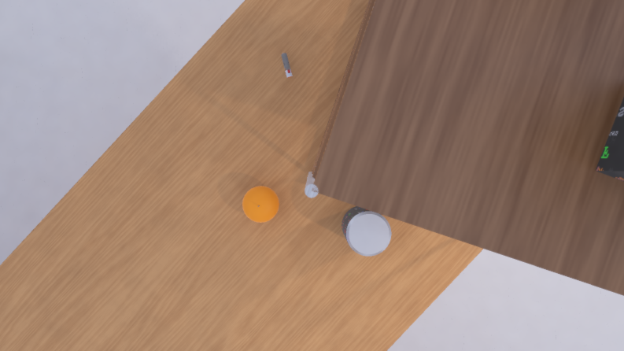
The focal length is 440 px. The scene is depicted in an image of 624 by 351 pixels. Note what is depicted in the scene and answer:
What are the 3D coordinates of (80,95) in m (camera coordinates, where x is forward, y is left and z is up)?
(1.538, 0.804, 0.277)

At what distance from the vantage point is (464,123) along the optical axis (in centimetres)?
28.1

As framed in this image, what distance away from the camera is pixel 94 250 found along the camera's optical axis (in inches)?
32.56

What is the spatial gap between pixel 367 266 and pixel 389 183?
57.6 cm

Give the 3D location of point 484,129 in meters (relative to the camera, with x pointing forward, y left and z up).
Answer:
(0.281, -0.109, 0.029)

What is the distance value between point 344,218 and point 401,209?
0.52m

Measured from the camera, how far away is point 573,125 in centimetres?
28.1

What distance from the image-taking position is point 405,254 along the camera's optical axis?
2.723ft

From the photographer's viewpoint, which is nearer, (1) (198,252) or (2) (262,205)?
(2) (262,205)

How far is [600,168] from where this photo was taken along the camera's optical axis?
27.7 centimetres

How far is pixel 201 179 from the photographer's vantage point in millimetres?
825

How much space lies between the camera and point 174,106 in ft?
2.69

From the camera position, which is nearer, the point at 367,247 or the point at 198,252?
the point at 367,247

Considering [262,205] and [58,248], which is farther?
[58,248]

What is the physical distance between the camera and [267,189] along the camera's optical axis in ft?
2.57

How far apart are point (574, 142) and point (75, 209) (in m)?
0.82

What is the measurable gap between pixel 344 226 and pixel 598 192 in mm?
508
